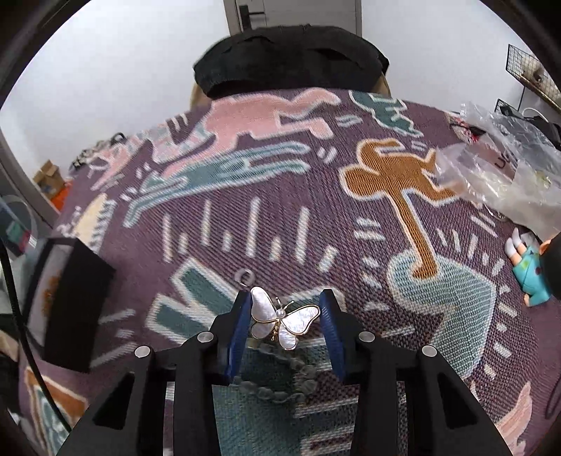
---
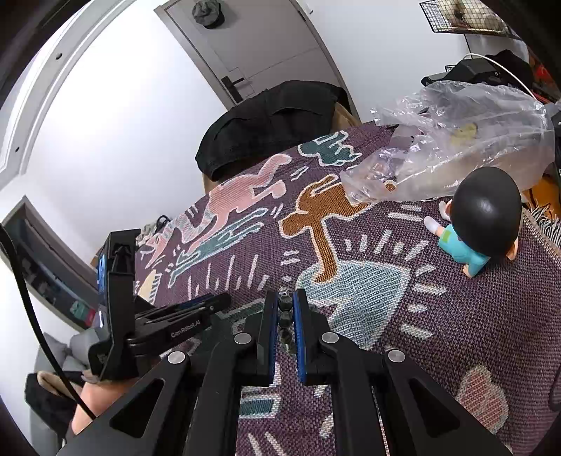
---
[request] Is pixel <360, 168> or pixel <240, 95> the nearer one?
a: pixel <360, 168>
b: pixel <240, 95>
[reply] a
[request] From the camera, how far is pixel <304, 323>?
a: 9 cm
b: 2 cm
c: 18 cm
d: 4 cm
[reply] a
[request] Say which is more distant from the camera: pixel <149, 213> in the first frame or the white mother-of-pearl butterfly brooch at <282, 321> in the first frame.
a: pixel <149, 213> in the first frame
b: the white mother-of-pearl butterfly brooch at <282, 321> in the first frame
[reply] a
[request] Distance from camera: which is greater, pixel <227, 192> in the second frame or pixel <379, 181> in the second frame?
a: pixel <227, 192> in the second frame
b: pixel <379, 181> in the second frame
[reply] a
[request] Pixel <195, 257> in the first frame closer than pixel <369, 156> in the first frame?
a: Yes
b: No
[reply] a
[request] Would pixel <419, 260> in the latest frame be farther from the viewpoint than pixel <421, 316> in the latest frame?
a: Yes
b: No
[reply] a
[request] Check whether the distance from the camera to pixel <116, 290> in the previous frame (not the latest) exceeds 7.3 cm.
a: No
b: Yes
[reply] b
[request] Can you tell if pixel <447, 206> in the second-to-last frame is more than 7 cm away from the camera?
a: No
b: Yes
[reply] b
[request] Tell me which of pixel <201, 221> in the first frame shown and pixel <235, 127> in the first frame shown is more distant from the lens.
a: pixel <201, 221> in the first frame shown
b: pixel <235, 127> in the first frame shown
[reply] b
